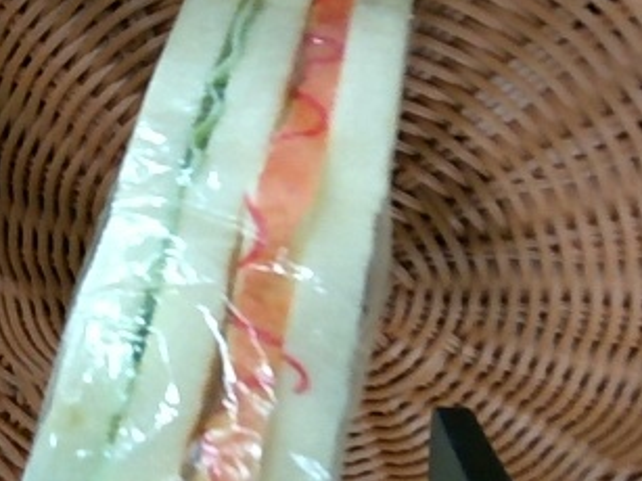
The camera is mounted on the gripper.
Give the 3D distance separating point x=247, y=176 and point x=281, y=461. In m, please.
Just about 0.050 m.
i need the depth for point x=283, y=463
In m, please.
The depth is 0.139 m.
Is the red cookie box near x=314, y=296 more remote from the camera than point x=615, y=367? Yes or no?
I can't tell, because I don't see any red cookie box.
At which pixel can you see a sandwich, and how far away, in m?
x=220, y=318, 0.143 m
